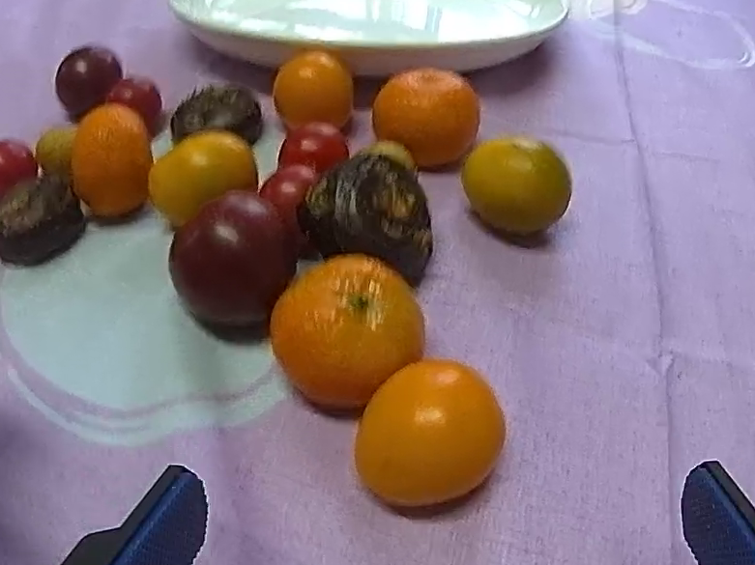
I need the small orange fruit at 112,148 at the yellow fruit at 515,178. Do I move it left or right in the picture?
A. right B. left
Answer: A. right
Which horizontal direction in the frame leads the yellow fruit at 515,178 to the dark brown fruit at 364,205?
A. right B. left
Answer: B. left
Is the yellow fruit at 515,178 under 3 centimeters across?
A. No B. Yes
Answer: A. No
